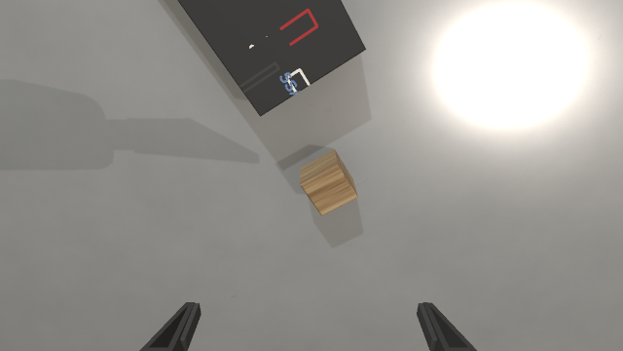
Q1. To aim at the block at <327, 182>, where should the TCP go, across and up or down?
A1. right: 0.5 inches; up: 0.5 inches

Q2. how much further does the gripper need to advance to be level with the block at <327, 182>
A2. 3.6 inches

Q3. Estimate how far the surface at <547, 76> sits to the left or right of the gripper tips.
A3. right: 5.9 inches

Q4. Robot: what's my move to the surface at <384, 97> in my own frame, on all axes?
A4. right: 1.9 inches; up: 2.4 inches; forward: 4.6 inches

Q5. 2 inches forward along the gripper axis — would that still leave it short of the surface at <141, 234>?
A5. yes

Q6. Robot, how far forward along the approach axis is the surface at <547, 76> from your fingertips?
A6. 4.6 inches

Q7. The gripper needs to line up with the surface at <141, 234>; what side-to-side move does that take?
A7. left: 5.2 inches

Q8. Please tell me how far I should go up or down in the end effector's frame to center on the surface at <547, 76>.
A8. up: 2.9 inches

